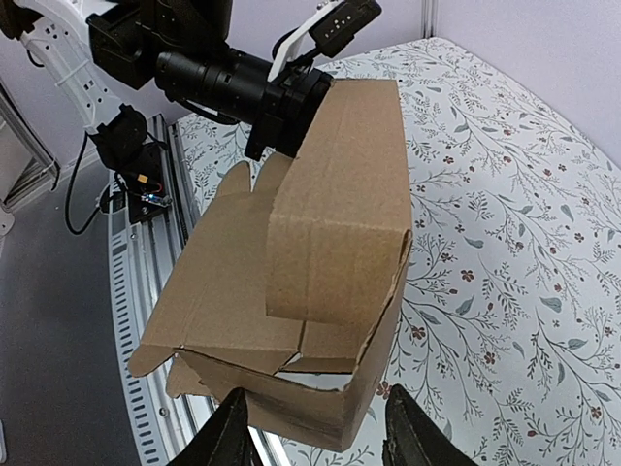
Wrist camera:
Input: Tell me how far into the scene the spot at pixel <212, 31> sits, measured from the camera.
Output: 0.199 meters.
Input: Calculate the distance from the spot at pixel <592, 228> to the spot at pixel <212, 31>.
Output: 0.539 meters.
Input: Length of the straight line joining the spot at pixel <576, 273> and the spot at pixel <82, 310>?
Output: 0.705 meters.
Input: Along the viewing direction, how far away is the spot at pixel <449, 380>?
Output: 0.306 meters.
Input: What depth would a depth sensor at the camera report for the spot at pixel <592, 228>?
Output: 0.372 meters.
